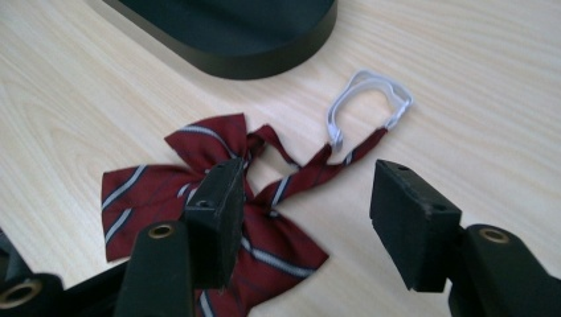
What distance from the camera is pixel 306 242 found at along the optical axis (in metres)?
0.18

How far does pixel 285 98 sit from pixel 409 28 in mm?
124

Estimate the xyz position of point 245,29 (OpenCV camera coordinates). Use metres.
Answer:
(-0.031, -0.116, 0.258)

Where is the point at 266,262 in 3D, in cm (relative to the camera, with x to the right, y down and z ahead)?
(-0.8, 6.1, 16.9)

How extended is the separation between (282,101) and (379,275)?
0.458 ft

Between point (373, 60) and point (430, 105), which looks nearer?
point (430, 105)

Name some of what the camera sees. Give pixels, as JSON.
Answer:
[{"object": "dark red striped bow tie", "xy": [139, 188]}]

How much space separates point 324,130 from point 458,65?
0.12 m

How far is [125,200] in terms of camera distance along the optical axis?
199 millimetres

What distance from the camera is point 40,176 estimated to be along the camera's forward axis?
0.727ft

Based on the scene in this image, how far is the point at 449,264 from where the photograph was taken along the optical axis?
7.3cm

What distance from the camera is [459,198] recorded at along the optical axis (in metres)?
0.18

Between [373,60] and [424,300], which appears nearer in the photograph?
[424,300]

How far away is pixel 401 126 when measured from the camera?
8.18 inches

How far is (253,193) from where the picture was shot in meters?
0.20

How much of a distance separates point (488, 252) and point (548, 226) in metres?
0.16

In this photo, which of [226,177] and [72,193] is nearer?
[226,177]

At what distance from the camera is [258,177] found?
20.3 centimetres
